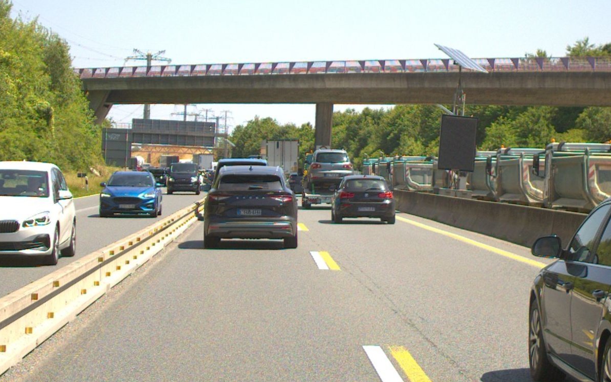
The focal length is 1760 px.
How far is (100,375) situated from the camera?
12940mm

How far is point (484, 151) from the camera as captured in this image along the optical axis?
6584 cm

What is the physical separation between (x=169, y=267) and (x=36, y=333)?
12.5 metres

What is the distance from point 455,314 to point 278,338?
356 cm

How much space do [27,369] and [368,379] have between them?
99.5 inches

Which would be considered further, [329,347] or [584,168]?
[584,168]

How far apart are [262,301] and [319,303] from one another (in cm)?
76

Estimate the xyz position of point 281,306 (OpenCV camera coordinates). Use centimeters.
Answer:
(-27, 127, 1948)

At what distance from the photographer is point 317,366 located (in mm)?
13546

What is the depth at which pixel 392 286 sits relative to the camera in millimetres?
23084

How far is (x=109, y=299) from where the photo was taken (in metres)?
19.5

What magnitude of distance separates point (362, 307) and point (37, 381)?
7.38 m

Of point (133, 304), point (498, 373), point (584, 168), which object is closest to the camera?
point (498, 373)

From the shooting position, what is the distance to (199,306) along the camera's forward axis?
19319mm

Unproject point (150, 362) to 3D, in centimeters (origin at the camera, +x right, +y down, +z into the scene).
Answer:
(-122, 133, 1376)

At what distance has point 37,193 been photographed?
28.5 m

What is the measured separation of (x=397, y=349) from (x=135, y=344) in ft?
7.41

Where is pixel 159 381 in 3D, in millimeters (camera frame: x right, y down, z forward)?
(-1042, 1342, 12493)

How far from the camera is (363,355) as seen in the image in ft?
47.2

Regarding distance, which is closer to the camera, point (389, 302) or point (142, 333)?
point (142, 333)

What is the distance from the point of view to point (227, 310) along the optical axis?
18.9 m

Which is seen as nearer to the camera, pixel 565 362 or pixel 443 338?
pixel 565 362

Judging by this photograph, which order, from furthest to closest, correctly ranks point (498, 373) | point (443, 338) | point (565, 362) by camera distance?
point (443, 338) > point (498, 373) > point (565, 362)
